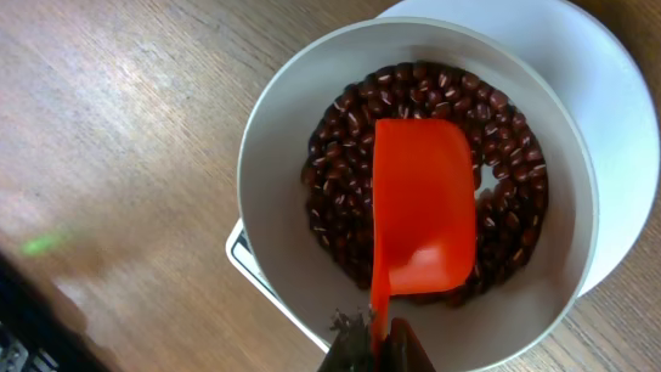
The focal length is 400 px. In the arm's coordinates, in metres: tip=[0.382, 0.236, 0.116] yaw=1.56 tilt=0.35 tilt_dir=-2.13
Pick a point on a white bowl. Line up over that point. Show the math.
White bowl: at (272, 144)
Going straight down, the gripper lands at: (404, 296)
Error right in the picture ≈ -0.058 m
Error up in the picture ≈ 0.037 m
Picture right, in the arm's axes = (cos(yaw), sin(yaw)) = (cos(1.56), sin(1.56)) = (0.011, 1.000)
Picture up, in the arm's axes = (-sin(yaw), cos(yaw)) = (-1.000, 0.011)
Move = error right × picture right + error up × picture up = -0.058 × (0.011, 1.000) + 0.037 × (-1.000, 0.011) = (-0.038, -0.058) m
Target = tip + move = (0.382, 0.236) + (-0.038, -0.058) = (0.344, 0.178) m
Length of the move = √((-0.038)² + (-0.058)²) = 0.069 m
Lined up before the move (within 0.02 m)? 0.069 ≥ 0.02, so no
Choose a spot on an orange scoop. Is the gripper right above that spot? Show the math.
Orange scoop: at (422, 204)
Going straight down, the gripper lands at: (404, 296)
Error right in the picture ≈ 0.004 m
Error up in the picture ≈ 0.027 m
Picture right, in the arm's axes = (cos(yaw), sin(yaw)) = (cos(1.56), sin(1.56)) = (0.011, 1.000)
Picture up, in the arm's axes = (-sin(yaw), cos(yaw)) = (-1.000, 0.011)
Move = error right × picture right + error up × picture up = 0.004 × (0.011, 1.000) + 0.027 × (-1.000, 0.011) = (-0.027, 0.004) m
Target = tip + move = (0.382, 0.236) + (-0.027, 0.004) = (0.355, 0.240) m
Length of the move = √((-0.027)² + 0.004²) = 0.027 m
Lined up (within 0.02 m)? 0.027 ≥ 0.02, so no
